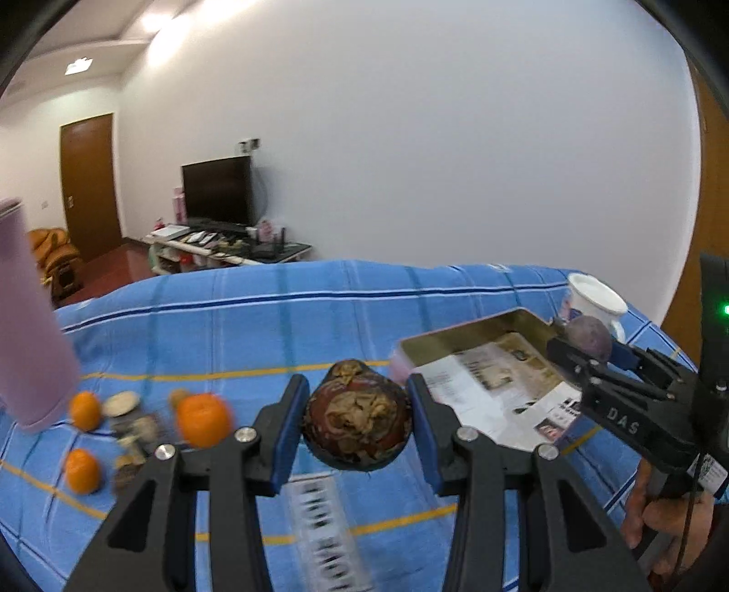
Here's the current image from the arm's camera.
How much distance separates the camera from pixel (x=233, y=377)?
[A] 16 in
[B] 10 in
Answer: [B]
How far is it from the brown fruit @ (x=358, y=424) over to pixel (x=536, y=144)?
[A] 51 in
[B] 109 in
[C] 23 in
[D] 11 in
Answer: [A]
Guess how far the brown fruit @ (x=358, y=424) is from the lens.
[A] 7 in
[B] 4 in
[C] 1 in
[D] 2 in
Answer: [B]
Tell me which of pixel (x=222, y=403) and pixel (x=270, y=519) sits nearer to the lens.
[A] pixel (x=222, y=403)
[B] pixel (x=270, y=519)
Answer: [B]
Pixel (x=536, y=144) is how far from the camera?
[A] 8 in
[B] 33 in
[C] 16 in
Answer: [B]
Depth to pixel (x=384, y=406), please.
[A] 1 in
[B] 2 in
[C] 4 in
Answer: [C]
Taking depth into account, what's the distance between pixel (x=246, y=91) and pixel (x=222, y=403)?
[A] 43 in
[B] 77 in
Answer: [B]
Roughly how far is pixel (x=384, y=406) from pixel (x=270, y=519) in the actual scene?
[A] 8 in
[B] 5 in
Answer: [B]
